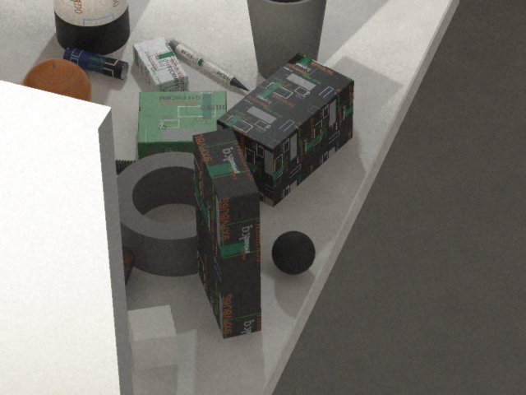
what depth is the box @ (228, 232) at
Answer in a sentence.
Looking through the camera, the box @ (228, 232) is about 1.76 meters away.
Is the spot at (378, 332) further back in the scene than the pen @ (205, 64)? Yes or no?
Yes.
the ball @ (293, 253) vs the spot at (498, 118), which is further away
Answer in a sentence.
When the ball @ (293, 253) and the spot at (498, 118) are compared by camera distance, the farther is the spot at (498, 118).
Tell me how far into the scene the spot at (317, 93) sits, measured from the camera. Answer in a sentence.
The spot at (317, 93) has a depth from the camera of 1.97 meters.
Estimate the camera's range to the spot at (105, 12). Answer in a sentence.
From the look of it, the spot at (105, 12) is 2.09 meters from the camera.
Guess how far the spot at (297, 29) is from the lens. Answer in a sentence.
In camera coordinates, the spot at (297, 29) has a depth of 2.03 meters.
